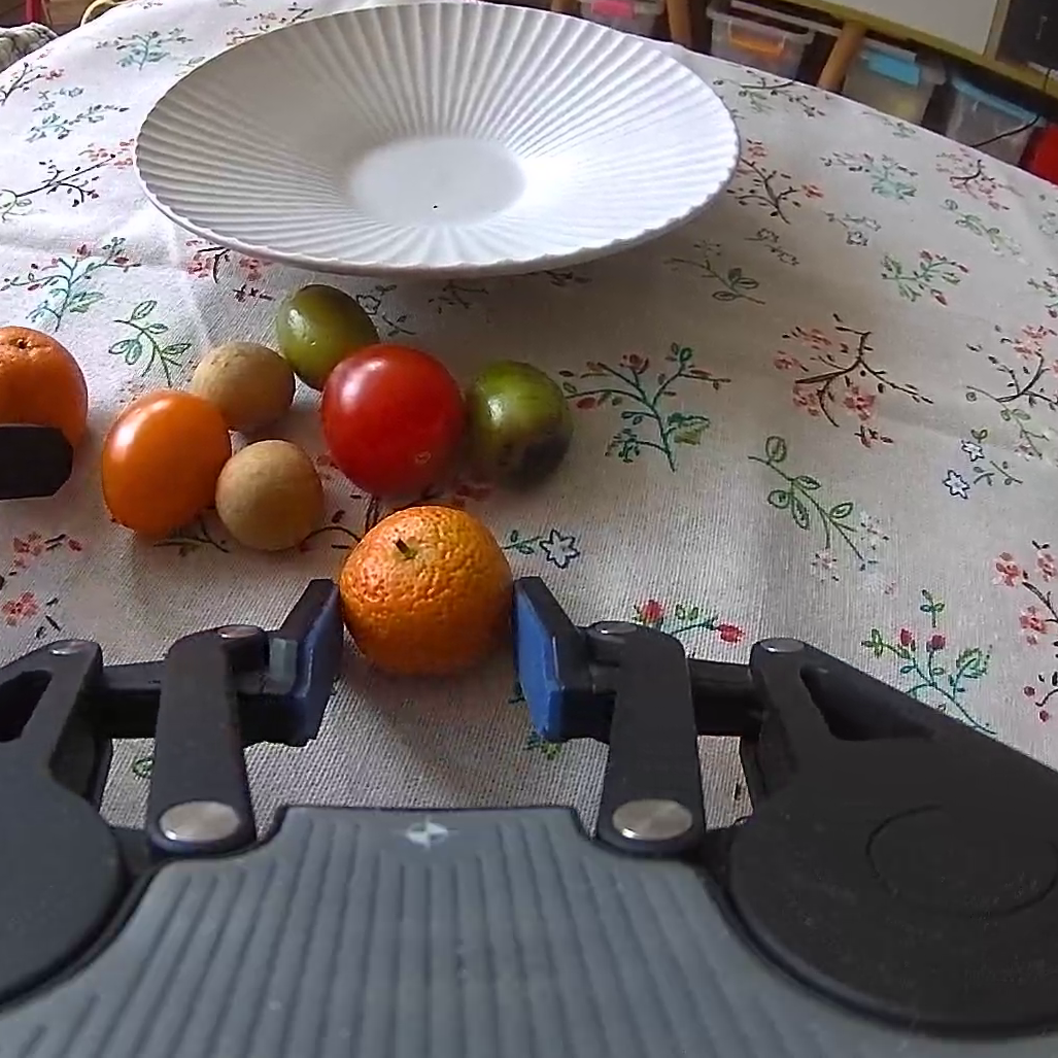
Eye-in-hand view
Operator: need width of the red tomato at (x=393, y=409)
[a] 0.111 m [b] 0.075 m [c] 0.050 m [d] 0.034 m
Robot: [d] 0.034 m
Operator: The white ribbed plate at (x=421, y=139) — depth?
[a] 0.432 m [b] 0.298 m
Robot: [b] 0.298 m
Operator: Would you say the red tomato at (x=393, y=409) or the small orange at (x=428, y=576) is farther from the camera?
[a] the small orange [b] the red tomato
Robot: [b] the red tomato
